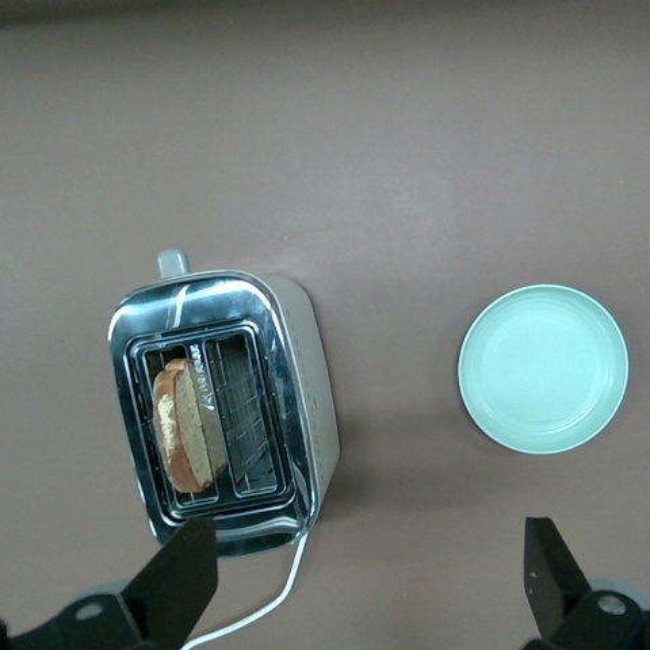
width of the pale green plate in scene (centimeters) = 20
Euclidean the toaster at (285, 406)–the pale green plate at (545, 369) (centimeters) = 32
